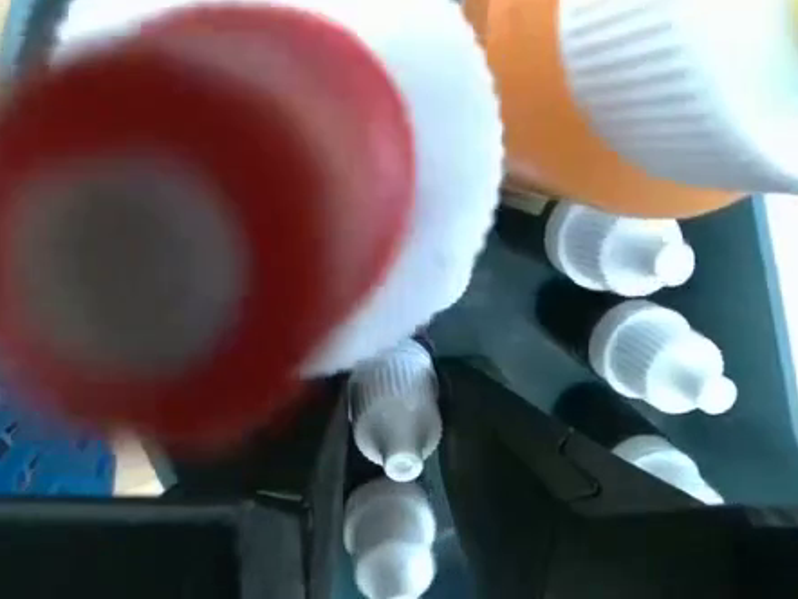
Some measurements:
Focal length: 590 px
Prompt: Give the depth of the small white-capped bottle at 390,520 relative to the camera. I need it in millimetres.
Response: ~108 millimetres

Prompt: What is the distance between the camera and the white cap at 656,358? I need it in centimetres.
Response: ~10.0 centimetres

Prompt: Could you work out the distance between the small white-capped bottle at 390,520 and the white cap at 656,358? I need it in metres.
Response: ~0.055 metres

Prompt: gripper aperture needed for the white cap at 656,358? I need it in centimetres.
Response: ~1.6 centimetres

